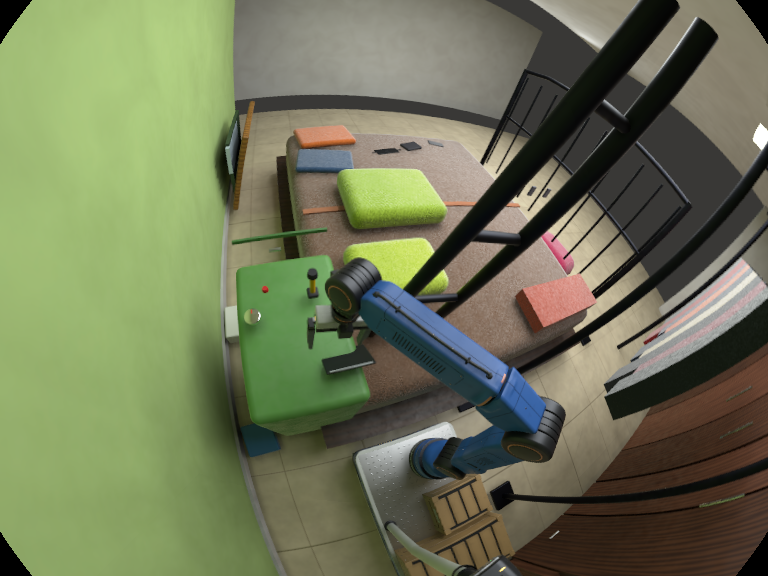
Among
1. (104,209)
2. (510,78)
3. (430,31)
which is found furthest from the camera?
(510,78)

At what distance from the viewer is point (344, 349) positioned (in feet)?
2.92

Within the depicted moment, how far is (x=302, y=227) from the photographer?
1.49 metres

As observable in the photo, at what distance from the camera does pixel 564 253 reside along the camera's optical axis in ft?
7.81

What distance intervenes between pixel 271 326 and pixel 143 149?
2.572ft

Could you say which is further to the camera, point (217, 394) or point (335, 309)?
point (217, 394)

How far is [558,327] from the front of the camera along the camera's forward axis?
4.856 feet

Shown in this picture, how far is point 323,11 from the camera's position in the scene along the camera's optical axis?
9.029 feet

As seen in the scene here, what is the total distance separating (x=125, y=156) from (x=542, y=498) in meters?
2.23

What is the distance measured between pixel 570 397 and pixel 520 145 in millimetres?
5156

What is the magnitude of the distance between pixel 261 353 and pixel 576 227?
14.260 feet

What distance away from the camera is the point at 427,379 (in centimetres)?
114.4

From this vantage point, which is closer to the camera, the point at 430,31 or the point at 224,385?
the point at 224,385

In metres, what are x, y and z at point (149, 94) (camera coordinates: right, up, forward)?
(-0.820, 0.676, 0.529)

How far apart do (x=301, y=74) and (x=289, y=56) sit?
1.428 ft

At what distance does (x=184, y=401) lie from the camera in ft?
2.43

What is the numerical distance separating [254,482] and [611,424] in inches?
114.21

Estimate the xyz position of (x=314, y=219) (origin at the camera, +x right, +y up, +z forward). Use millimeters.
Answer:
(-399, 393, 1508)

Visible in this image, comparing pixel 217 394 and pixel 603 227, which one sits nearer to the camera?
pixel 217 394

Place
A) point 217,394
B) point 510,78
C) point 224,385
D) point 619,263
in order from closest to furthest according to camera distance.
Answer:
point 217,394, point 224,385, point 619,263, point 510,78

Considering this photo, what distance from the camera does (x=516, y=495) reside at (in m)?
1.17

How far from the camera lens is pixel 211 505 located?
2.000 ft

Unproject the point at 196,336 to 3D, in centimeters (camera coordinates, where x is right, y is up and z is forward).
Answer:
(-85.4, -22.1, 103.3)
